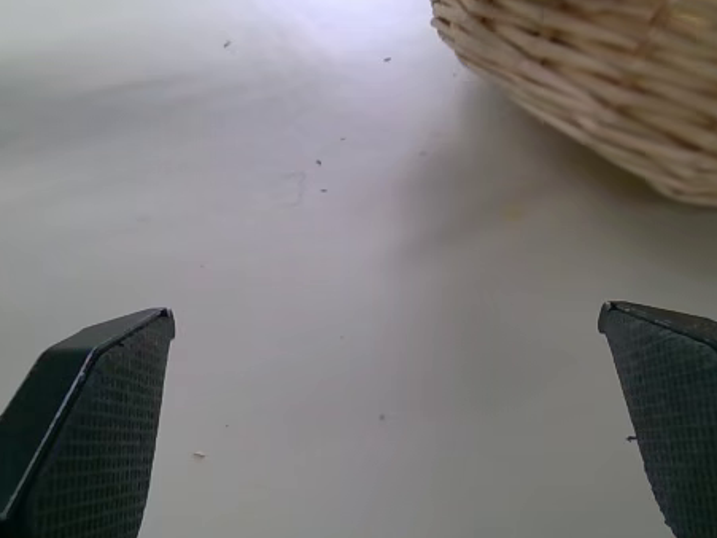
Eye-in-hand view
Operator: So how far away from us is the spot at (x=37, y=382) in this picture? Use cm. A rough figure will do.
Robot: The range from the camera to the spot at (x=37, y=382) is 7 cm.
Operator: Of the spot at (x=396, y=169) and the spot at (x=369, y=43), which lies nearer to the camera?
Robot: Comparing how far the spot at (x=396, y=169) and the spot at (x=369, y=43) are from the camera, the nearer is the spot at (x=396, y=169).
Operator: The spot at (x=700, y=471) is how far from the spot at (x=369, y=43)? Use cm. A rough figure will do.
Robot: The segment joining the spot at (x=369, y=43) and the spot at (x=700, y=471) has a length of 32 cm.
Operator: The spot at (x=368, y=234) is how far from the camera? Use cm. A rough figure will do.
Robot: The distance between the lens and the spot at (x=368, y=234) is 25 cm.
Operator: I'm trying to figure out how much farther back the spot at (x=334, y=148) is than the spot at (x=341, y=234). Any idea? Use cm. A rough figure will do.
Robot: The additional distance from the camera to the spot at (x=334, y=148), beyond the spot at (x=341, y=234), is 4 cm.
